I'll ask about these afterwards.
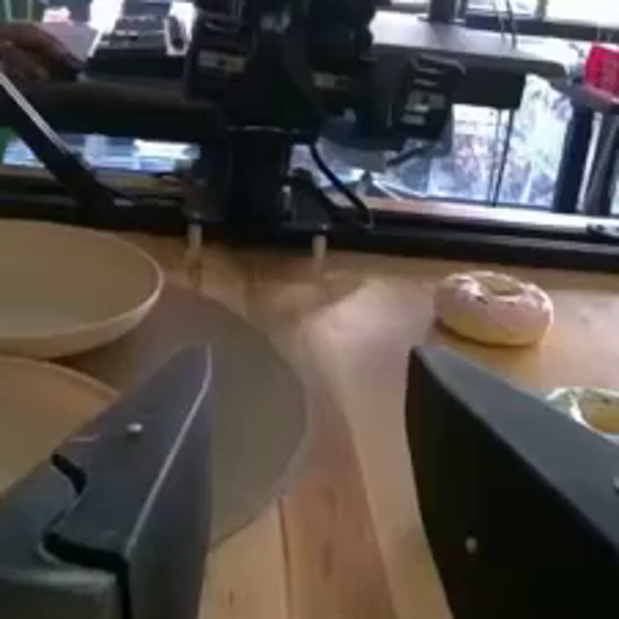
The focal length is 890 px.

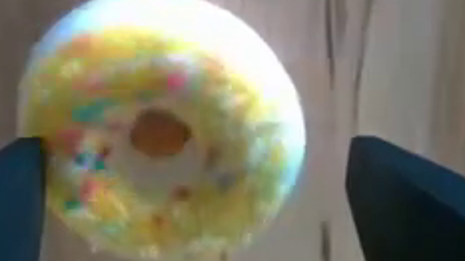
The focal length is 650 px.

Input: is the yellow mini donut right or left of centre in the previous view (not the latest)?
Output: right
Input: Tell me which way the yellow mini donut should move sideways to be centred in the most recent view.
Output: right
